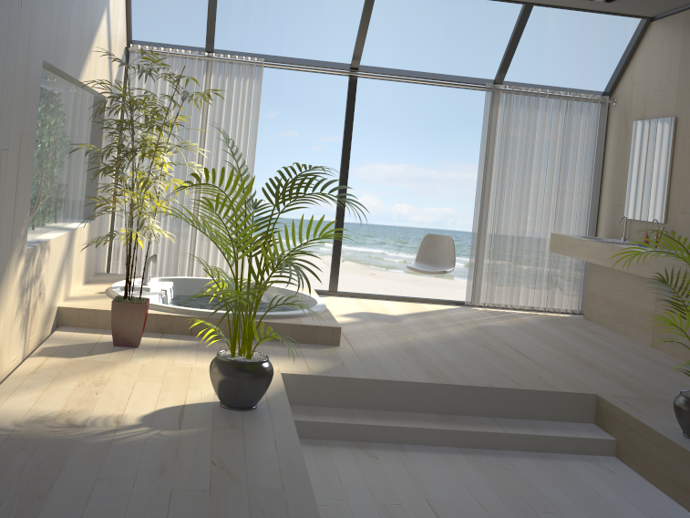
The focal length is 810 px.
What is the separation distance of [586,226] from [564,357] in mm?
2309

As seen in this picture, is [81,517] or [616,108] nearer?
[81,517]

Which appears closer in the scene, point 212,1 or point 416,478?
point 416,478

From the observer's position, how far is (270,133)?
17445mm

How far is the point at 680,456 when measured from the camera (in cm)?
396

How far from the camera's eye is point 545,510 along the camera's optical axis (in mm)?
3700

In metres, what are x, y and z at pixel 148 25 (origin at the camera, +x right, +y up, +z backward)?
(-4.09, 4.85, -16.26)

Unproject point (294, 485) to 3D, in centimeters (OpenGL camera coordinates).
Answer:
(-18, -80, -295)

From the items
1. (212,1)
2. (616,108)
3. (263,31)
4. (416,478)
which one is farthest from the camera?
(263,31)

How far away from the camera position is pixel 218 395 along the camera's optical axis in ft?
12.3

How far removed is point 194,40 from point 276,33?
180 centimetres

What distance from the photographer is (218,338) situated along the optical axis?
3688 millimetres

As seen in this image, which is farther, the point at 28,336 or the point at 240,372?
the point at 28,336

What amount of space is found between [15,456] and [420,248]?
489 centimetres

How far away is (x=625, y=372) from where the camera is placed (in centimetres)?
550

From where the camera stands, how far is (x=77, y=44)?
4798 mm

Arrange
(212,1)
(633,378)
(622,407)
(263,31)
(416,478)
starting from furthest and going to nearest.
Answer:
(263,31), (212,1), (633,378), (622,407), (416,478)

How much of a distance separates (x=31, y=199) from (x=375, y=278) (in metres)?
14.0

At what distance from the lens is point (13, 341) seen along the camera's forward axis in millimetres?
4005

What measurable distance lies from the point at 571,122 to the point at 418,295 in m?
10.7

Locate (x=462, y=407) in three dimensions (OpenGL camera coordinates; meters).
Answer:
(0.66, -0.83, -4.69)

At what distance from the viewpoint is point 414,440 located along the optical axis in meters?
4.38

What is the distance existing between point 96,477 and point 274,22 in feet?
50.9
